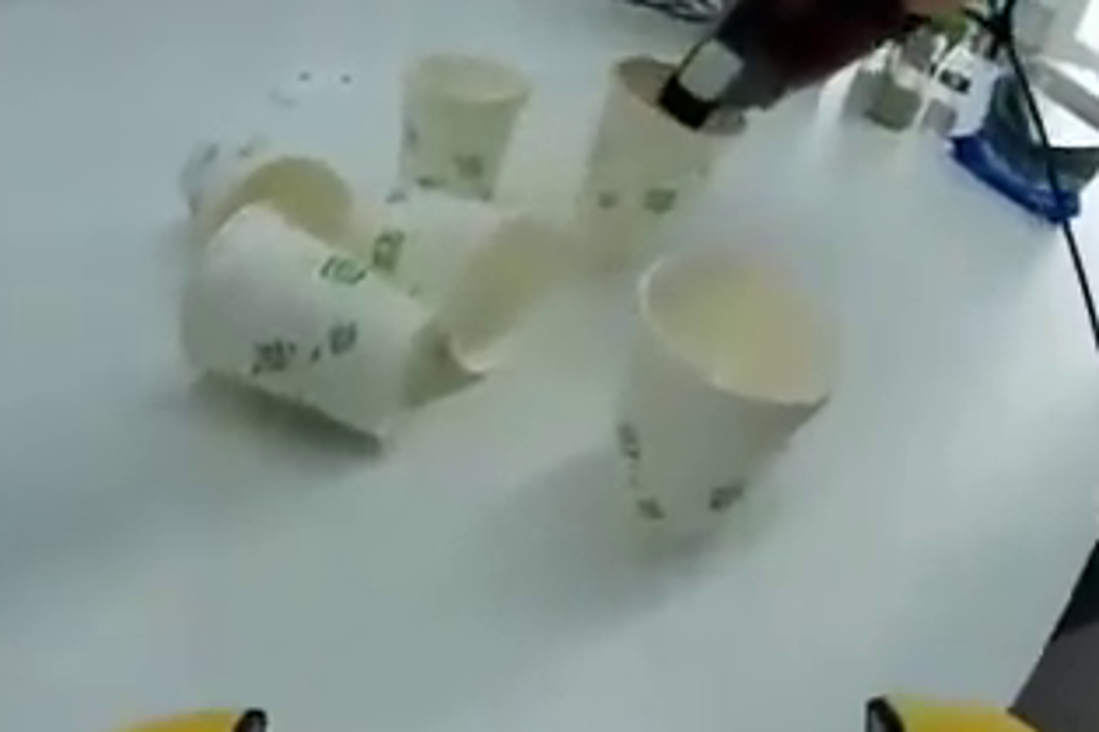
**Question:** Is the paper cup at (x=754, y=320)'s width bigger than 3.4 centimeters?
[A] Yes [B] No
**Answer:** [A]

**Question:** How far is the paper cup at (x=754, y=320) from me, looking through this camera?
[A] 25.7 centimeters [B] 40.7 centimeters
**Answer:** [A]

**Question:** how long is the paper cup at (x=754, y=320) actually, not in the image
[A] 78.1 centimeters [B] 39.1 centimeters [C] 9.8 centimeters [D] 19.5 centimeters
**Answer:** [C]

